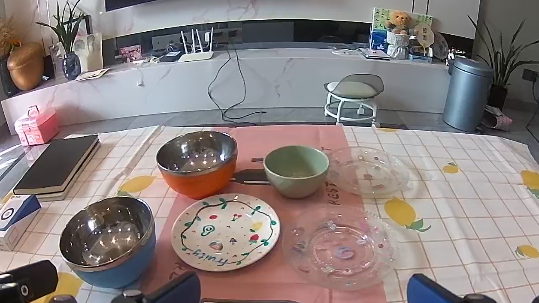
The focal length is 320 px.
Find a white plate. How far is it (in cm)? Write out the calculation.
Pixel: (225, 232)
Endpoints: (171, 232), (280, 232)
Apparent span = 280 - 171 = 109 px
Physical span: about 14.5 cm
Depth = focal length * physical span / apparent span = 320 * 14.5 / 109 = 42.6 cm
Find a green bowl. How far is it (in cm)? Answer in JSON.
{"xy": [289, 163], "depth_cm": 50.4}
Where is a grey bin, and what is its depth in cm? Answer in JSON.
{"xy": [470, 75], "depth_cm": 145.9}
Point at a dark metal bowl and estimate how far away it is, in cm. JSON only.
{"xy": [196, 153], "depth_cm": 48.7}
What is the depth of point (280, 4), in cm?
161.1
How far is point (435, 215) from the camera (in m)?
0.458
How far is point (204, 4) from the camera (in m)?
1.570
